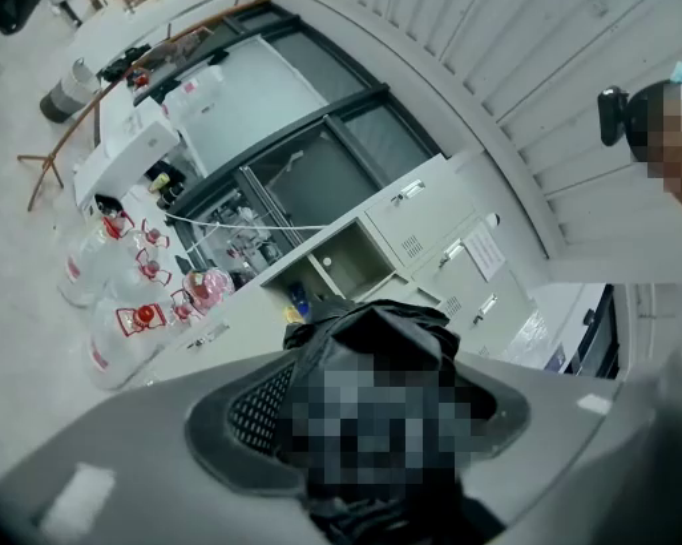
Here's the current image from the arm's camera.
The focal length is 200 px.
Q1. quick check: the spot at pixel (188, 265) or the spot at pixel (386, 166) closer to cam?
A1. the spot at pixel (188, 265)

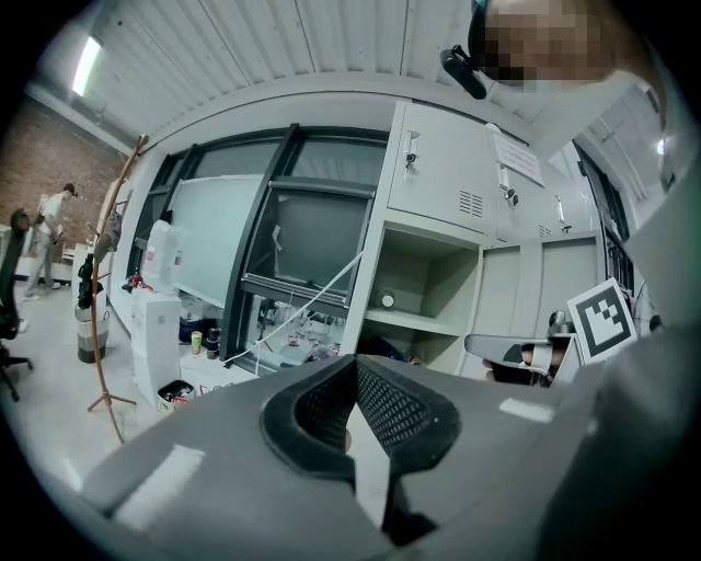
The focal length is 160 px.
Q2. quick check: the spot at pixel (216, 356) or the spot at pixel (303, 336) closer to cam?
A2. the spot at pixel (216, 356)

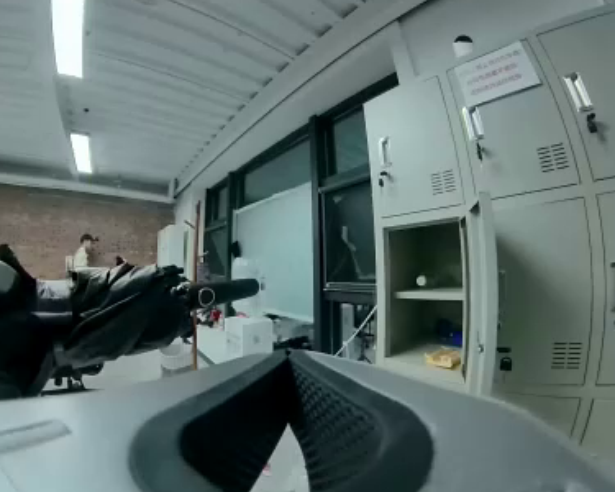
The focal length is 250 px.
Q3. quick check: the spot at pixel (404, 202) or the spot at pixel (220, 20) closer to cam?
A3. the spot at pixel (404, 202)

